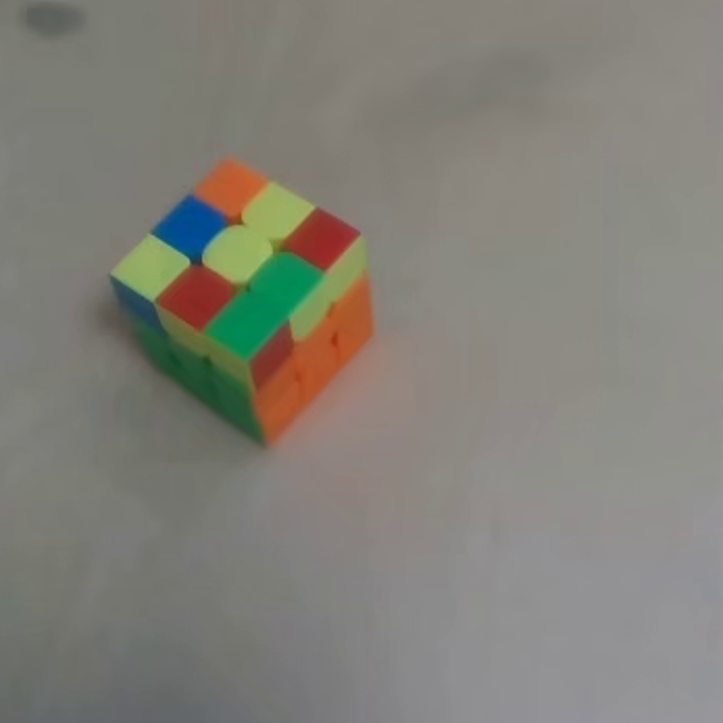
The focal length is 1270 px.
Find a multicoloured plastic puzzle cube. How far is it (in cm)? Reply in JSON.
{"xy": [244, 292], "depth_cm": 37.6}
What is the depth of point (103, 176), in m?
0.472
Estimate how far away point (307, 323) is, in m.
0.384
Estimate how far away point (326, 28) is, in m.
0.514
